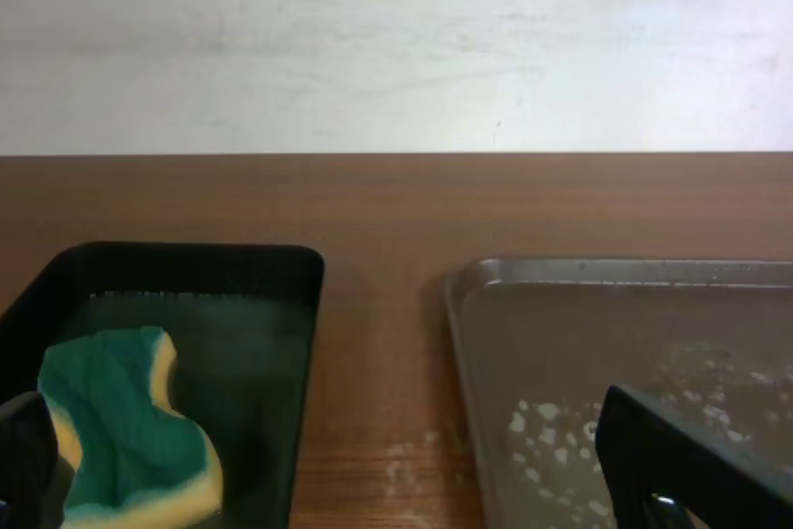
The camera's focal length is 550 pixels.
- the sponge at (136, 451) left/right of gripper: Left
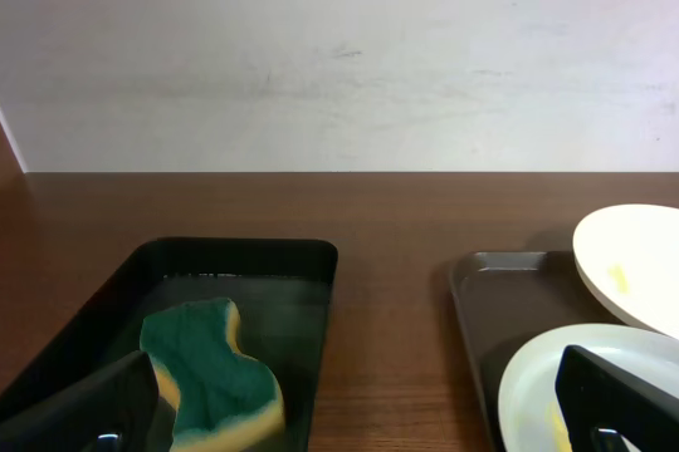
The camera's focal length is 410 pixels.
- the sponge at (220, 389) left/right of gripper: Left
